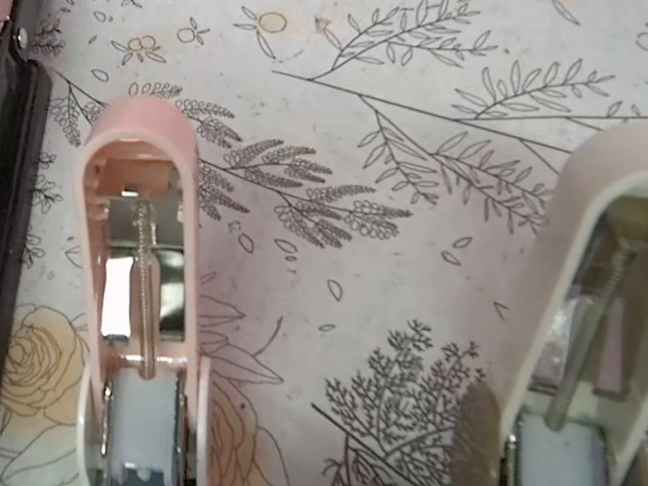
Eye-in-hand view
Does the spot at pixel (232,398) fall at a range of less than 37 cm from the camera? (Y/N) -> Y
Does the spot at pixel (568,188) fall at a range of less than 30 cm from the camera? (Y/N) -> Y
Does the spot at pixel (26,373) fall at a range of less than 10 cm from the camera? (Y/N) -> N
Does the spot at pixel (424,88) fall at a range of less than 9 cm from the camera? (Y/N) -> N
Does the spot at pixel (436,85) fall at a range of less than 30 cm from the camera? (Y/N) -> Y
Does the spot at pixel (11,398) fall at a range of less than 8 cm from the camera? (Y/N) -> N
